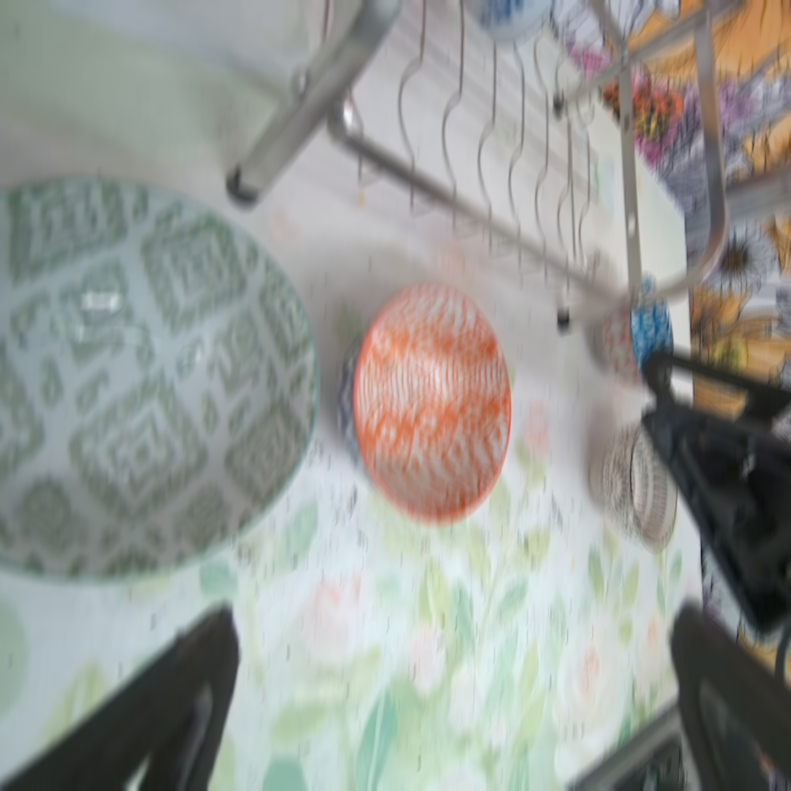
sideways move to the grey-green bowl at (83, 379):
Left: 14.1 cm.
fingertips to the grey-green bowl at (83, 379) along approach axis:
9.2 cm.
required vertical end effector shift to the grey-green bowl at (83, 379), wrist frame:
Up: 1.2 cm.
